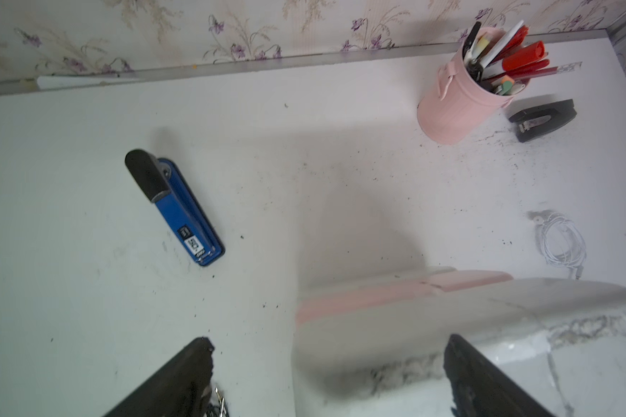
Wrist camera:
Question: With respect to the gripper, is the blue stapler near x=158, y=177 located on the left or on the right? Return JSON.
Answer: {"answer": "left"}

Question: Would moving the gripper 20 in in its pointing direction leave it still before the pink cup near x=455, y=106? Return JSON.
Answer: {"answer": false}

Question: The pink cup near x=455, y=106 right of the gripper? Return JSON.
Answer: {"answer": true}

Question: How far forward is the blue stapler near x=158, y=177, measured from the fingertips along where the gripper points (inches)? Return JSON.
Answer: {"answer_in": 8.2}

